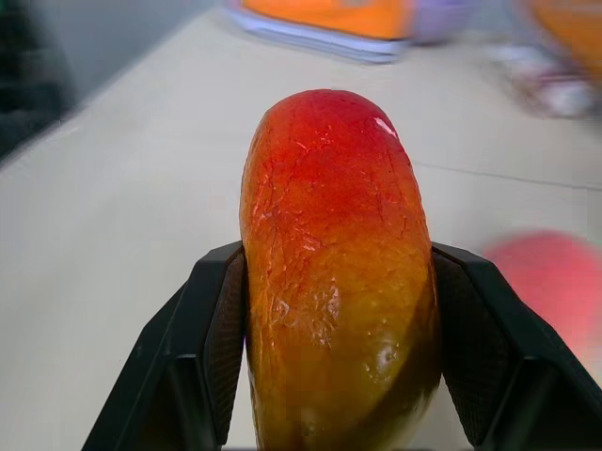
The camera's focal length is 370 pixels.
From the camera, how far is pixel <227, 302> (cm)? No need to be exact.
around 7 cm
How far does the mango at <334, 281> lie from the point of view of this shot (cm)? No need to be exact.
around 7 cm
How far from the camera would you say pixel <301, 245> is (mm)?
around 74 mm
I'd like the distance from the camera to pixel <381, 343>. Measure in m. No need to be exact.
around 0.07 m
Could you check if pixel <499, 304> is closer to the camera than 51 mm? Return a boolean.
false
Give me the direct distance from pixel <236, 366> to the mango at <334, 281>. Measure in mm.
around 29 mm
